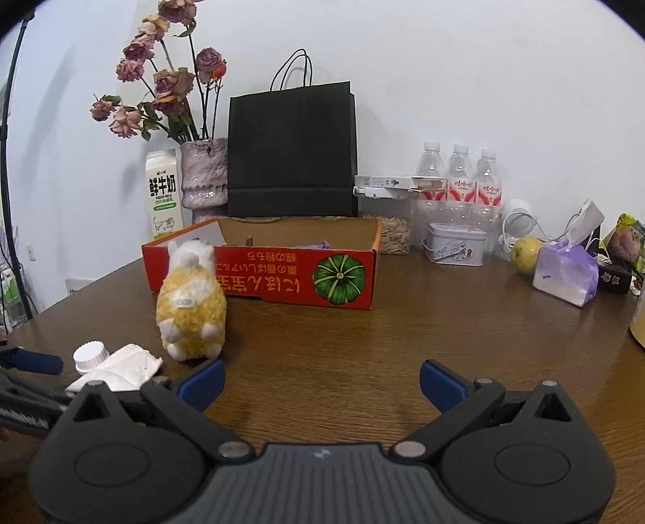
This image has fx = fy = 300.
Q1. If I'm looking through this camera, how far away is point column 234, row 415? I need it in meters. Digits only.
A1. 0.192

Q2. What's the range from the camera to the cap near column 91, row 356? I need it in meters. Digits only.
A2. 0.214

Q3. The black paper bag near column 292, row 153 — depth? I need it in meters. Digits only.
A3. 0.511

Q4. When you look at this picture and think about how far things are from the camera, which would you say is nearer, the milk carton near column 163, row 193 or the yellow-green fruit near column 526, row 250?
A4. yellow-green fruit

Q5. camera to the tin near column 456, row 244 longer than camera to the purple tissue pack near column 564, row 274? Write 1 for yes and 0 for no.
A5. 1

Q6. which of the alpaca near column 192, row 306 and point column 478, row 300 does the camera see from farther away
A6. point column 478, row 300

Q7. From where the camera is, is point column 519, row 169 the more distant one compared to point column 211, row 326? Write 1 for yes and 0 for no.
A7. 1

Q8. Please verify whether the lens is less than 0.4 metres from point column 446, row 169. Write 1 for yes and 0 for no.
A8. 0

